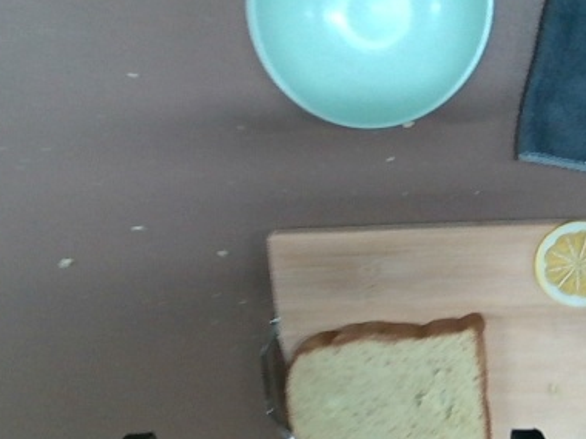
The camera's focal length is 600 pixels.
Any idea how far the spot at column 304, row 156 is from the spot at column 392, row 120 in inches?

3.5 in

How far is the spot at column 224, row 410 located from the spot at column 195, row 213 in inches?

6.4 in

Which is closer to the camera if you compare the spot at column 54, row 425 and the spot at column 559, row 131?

the spot at column 559, row 131

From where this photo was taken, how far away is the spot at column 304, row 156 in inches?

16.1 in

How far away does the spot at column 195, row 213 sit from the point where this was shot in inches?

17.3 in

